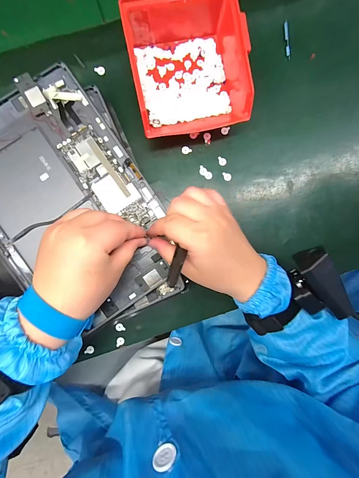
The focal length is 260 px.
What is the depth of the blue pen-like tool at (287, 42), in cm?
32.6
